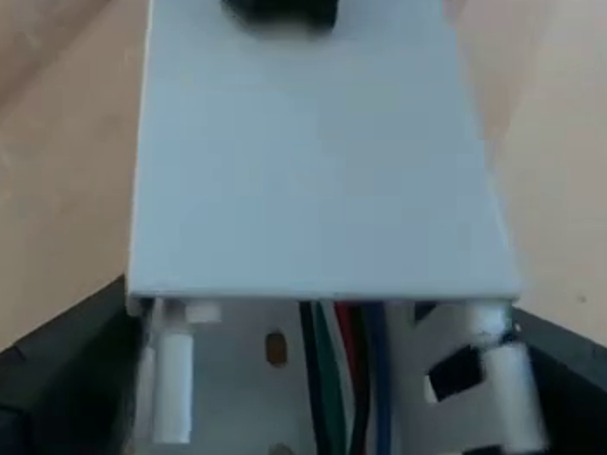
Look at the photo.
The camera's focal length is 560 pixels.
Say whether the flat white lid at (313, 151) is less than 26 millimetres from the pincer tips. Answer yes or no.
no
